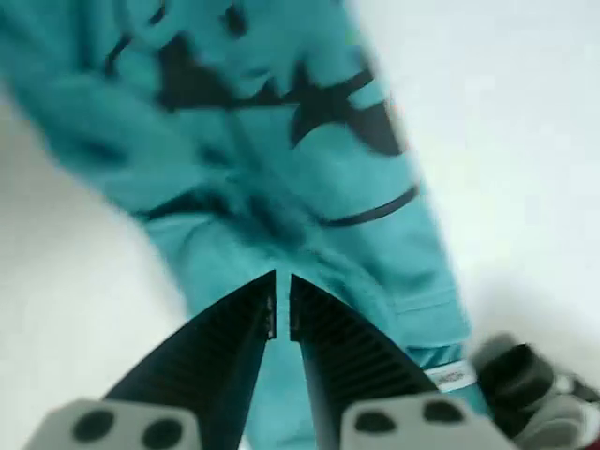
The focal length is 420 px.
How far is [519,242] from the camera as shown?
19.5 centimetres

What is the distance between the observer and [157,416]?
2.85 inches

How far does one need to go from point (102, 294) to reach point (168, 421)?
11.7 cm

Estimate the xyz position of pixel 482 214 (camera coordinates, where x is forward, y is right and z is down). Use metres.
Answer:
(0.189, 0.077, -0.005)

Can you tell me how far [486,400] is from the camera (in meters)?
0.20

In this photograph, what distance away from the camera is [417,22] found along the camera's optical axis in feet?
0.55

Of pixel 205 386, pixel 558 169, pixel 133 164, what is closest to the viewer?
pixel 205 386

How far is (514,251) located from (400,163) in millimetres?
79

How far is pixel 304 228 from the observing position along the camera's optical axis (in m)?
0.17

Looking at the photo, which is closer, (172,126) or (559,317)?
(172,126)

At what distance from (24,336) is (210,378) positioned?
12.7cm

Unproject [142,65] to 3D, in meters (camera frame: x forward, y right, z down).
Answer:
(0.152, -0.060, -0.058)

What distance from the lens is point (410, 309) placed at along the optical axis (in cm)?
17.6

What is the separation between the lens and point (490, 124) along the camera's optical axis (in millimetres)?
180

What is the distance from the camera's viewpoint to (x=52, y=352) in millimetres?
175

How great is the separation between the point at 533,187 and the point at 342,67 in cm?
10.4

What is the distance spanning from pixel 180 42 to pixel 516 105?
5.42 inches

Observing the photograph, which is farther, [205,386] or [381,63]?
[381,63]

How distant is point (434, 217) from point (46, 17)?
0.15m

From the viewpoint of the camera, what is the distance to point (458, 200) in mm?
186

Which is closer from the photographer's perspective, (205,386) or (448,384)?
(205,386)

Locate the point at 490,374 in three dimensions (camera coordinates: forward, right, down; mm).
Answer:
(203, 87, 71)

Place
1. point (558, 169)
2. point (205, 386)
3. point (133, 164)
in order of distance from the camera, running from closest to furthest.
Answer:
1. point (205, 386)
2. point (133, 164)
3. point (558, 169)
